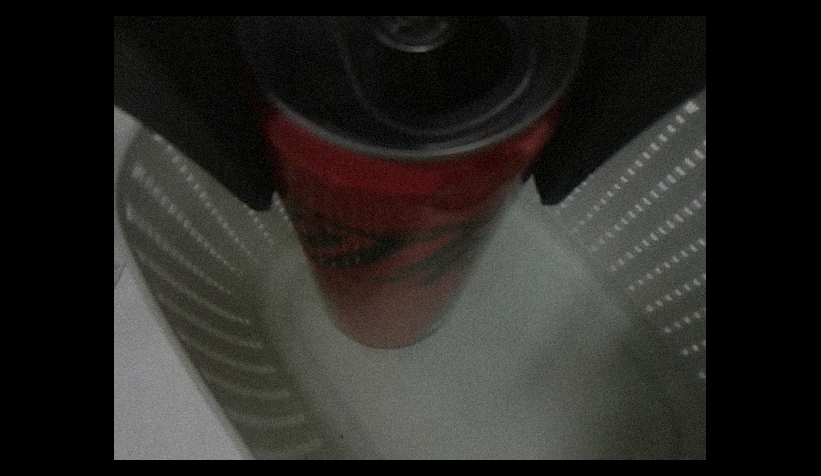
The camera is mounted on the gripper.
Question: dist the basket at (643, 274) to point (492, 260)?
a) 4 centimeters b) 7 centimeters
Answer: b

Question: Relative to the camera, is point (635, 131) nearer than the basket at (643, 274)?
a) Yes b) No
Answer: a

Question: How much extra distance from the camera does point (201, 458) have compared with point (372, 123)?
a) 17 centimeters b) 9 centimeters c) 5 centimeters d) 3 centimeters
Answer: a

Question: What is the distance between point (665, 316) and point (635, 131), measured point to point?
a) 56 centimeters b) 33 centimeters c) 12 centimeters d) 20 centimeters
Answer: d

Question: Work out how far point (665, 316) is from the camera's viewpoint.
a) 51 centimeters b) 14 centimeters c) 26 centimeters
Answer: c

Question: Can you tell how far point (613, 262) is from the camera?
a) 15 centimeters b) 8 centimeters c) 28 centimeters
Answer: c

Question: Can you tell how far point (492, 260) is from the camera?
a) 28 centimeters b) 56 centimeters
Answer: a

